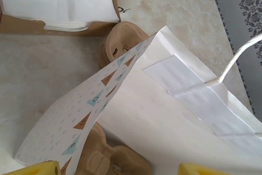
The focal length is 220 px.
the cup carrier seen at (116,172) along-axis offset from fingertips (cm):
22
